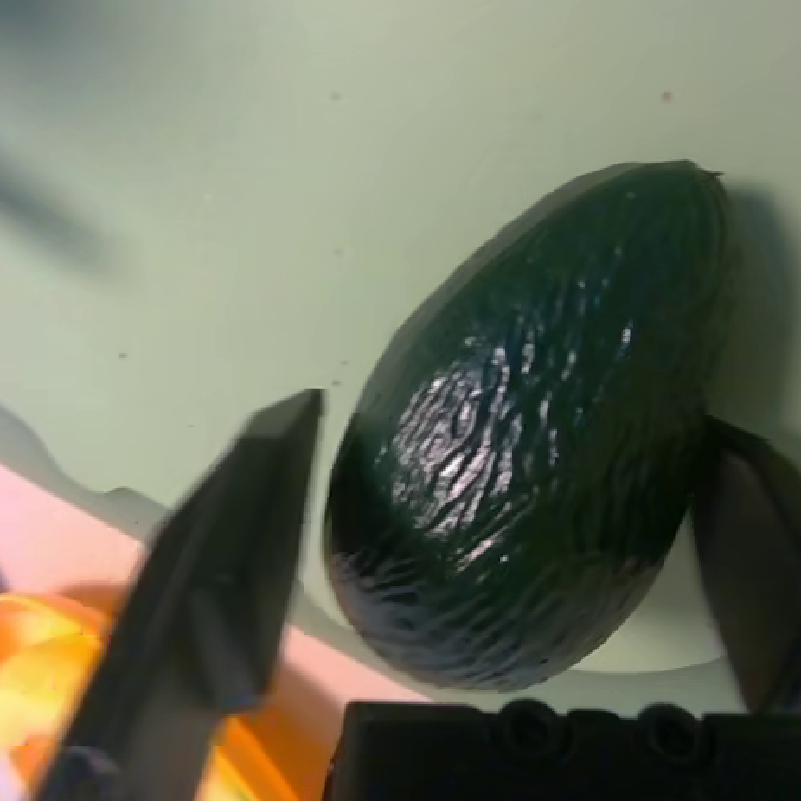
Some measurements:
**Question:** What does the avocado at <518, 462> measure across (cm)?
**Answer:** about 4.8 cm

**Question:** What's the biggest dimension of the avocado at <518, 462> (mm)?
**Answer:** about 79 mm

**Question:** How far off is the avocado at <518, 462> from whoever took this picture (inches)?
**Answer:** about 3.3 in

